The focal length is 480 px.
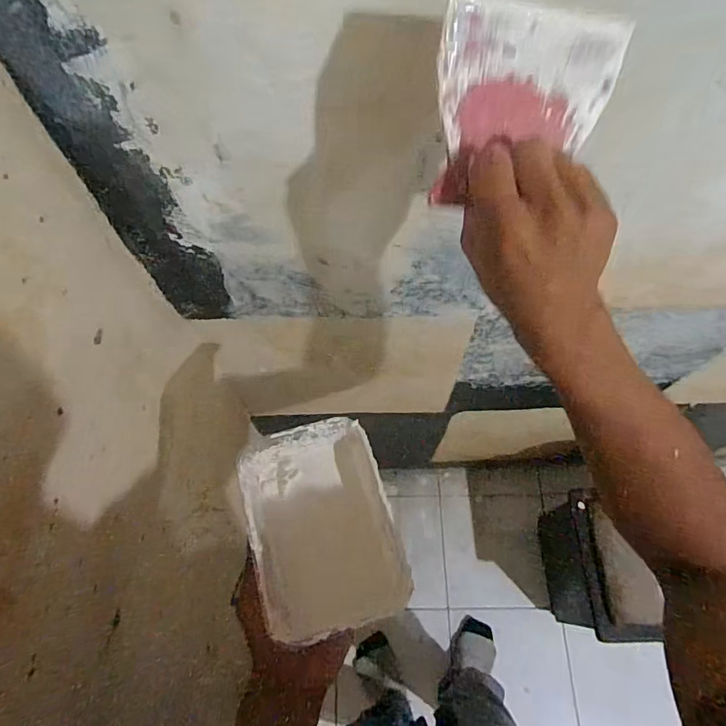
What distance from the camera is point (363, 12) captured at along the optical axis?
0.301 m

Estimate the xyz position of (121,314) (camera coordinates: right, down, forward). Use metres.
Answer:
(-0.241, -0.049, 0.482)

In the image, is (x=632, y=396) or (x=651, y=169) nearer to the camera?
(x=632, y=396)

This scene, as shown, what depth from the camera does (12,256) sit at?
1.118 ft

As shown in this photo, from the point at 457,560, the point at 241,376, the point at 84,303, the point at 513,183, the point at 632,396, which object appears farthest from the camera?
the point at 457,560

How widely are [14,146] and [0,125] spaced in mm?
16

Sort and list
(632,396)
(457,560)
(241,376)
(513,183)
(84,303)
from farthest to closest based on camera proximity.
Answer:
(457,560) > (241,376) > (84,303) > (632,396) > (513,183)

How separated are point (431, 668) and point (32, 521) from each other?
3.714 ft

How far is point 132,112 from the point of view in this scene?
0.364 m

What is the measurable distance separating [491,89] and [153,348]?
0.440m

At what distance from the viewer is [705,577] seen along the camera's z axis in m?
0.306

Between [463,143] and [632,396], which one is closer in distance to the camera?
[463,143]

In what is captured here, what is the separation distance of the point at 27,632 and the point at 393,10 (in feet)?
1.586

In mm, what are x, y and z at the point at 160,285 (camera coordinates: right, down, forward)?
(-236, -90, 564)

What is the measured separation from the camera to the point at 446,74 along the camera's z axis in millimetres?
262

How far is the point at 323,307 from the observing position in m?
0.626

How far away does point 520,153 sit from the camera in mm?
269

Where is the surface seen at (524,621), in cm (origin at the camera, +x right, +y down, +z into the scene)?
(42.8, 68.4, 127.9)

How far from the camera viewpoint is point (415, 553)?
1.347 meters

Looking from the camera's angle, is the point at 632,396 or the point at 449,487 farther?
the point at 449,487

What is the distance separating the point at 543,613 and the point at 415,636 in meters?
0.363

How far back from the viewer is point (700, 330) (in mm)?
709

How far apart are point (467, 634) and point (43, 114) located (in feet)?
4.341
